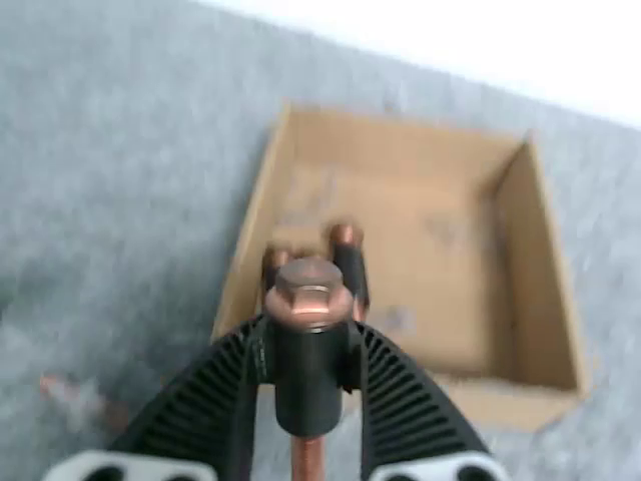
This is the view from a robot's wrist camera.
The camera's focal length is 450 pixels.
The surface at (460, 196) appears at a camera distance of thirty-one centimetres.
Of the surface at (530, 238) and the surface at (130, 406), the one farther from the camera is the surface at (530, 238).
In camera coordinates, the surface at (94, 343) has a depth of twenty-three centimetres.
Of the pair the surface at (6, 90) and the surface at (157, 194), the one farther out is the surface at (6, 90).
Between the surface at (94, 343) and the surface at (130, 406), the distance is four centimetres.
